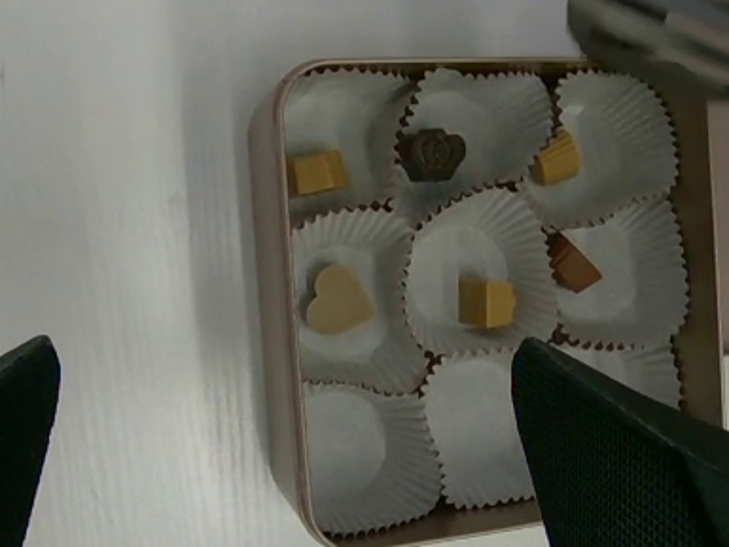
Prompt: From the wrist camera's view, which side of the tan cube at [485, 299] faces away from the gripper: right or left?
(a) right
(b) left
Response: a

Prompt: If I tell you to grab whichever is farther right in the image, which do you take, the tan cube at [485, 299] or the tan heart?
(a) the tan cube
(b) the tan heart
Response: a

